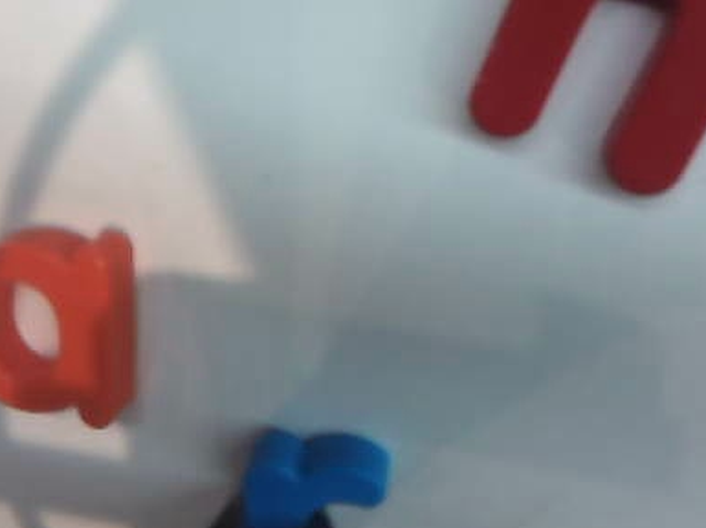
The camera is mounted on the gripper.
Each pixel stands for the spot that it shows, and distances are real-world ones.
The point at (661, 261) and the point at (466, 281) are 0.8 inches apart.
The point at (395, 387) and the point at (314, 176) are 1.0 inches apart.
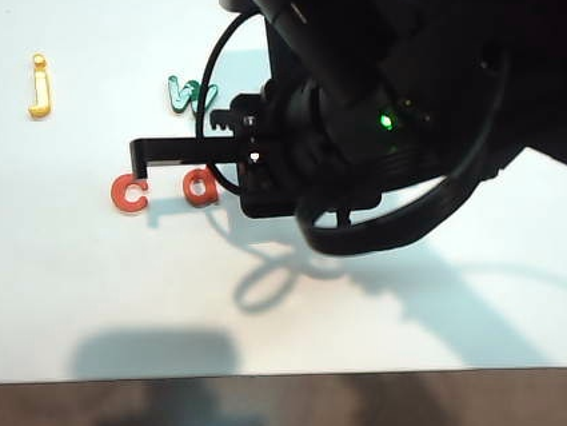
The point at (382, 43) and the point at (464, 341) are 10.7 inches apart.
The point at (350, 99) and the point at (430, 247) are 9.6 inches apart.
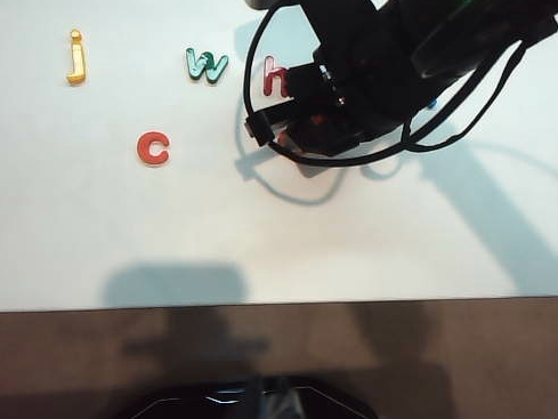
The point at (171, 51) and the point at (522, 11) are 11.3 inches apart.
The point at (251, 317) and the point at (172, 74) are 31.6 inches apart.
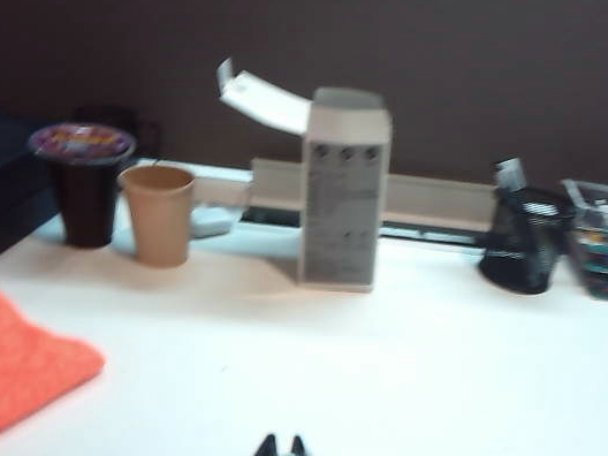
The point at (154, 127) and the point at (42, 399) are 18.5 inches apart.
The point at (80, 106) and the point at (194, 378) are 19.7 inches apart.
